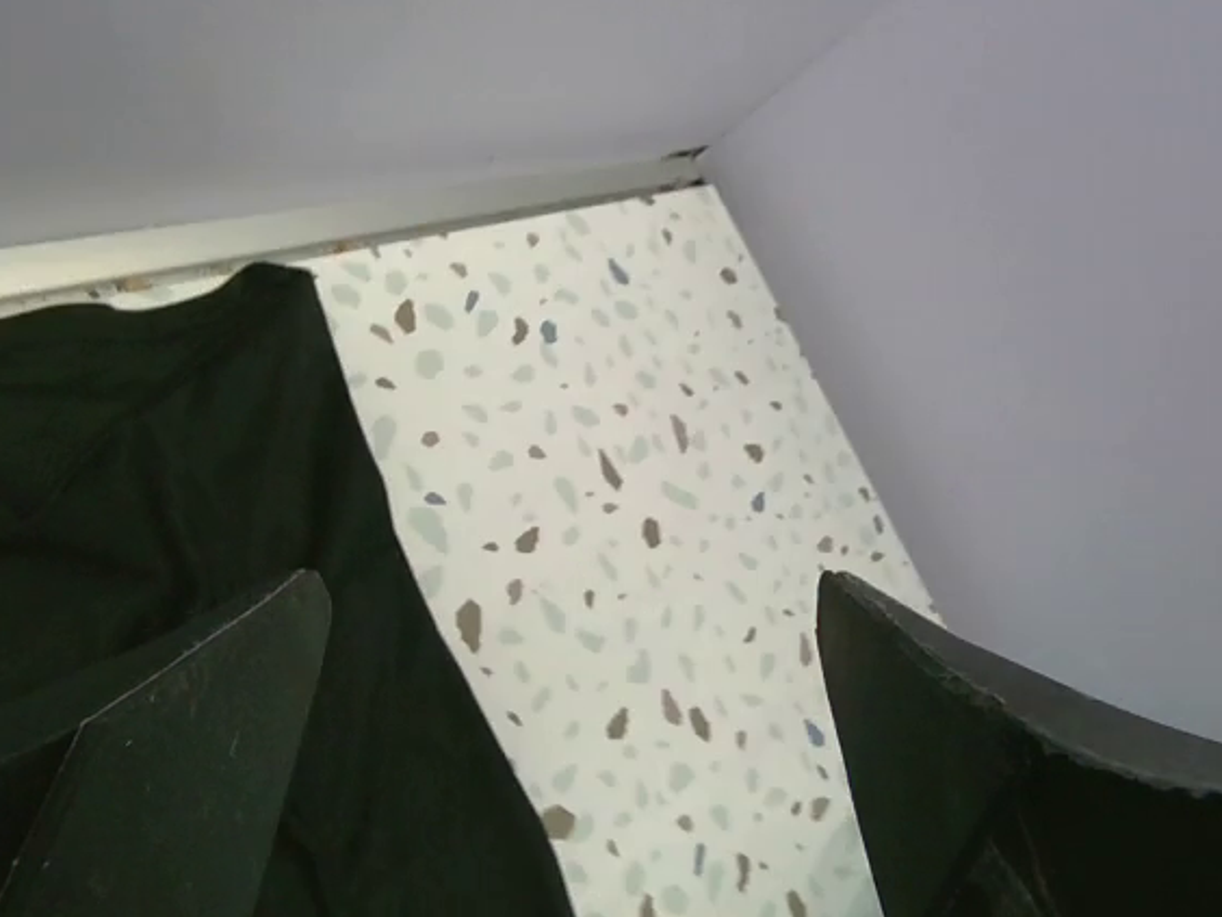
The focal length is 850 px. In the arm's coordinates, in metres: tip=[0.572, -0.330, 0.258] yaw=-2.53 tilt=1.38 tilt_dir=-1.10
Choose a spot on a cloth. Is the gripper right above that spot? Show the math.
Cloth: pixel (115, 471)
Where the gripper would land: (198, 749)
Error right in the image ≈ -0.053 m
Error up in the image ≈ 0.096 m
Image right, in the arm's axes = (cos(yaw), sin(yaw)) = (cos(-2.53), sin(-2.53)) = (-0.819, -0.574)
Image up, in the arm's axes = (-sin(yaw), cos(yaw)) = (0.574, -0.819)
Move = error right × image right + error up × image up = -0.053 × (-0.819, -0.574) + 0.096 × (0.574, -0.819) = (0.099, -0.048) m
New position = tip + move = (0.572, -0.330) + (0.099, -0.048) = (0.671, -0.378) m
Distance to move = √(0.099² + (-0.048)²) = 0.110 m
Lined up (within 0.02 m)? 0.110 ≥ 0.02, so no
